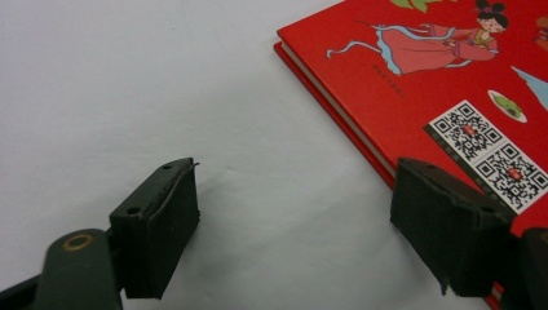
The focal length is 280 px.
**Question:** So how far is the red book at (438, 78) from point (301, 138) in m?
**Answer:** I'd say 0.06 meters.

